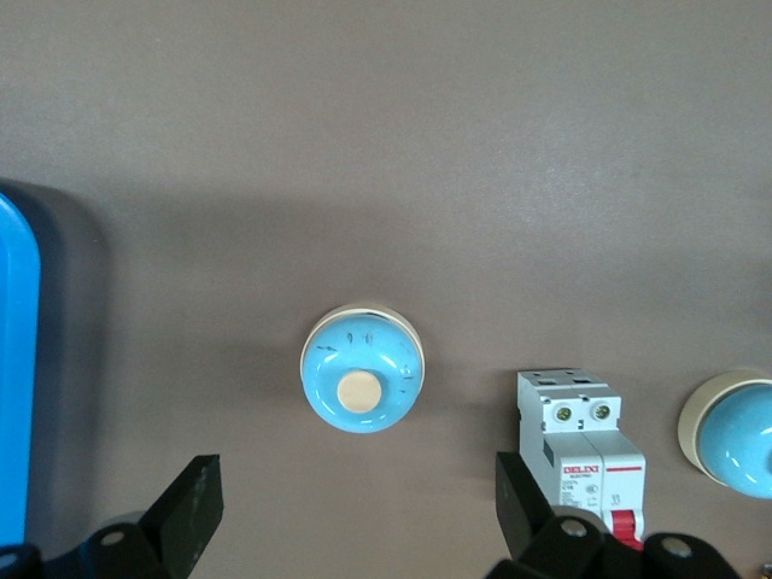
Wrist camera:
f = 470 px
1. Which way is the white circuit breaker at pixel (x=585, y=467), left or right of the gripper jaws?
Right
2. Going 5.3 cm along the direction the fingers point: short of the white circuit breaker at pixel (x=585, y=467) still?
No
